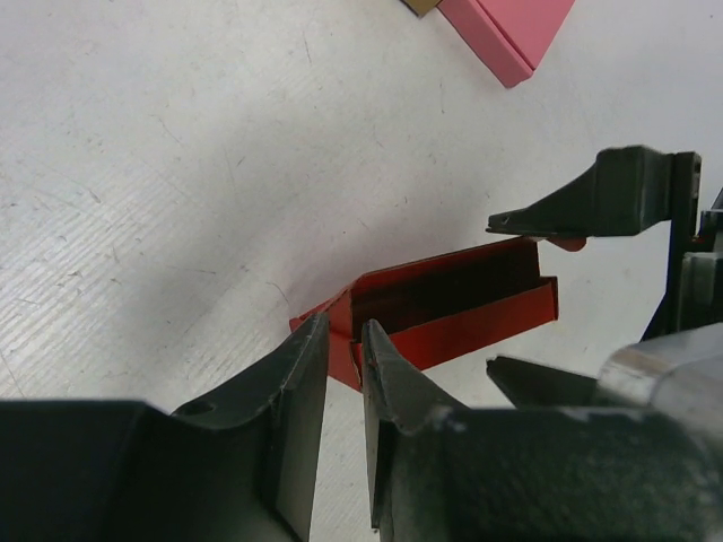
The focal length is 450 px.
The 3D distance between the point at x=102, y=223 and the point at x=43, y=146 comes to 4.2 cm.
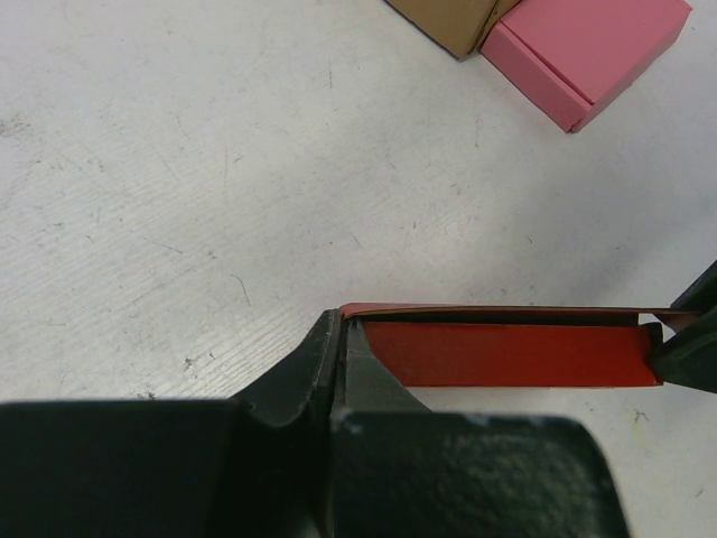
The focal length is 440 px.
The 3D distance between the point at x=38, y=135 and the point at x=225, y=129 comes to 10.2 cm.
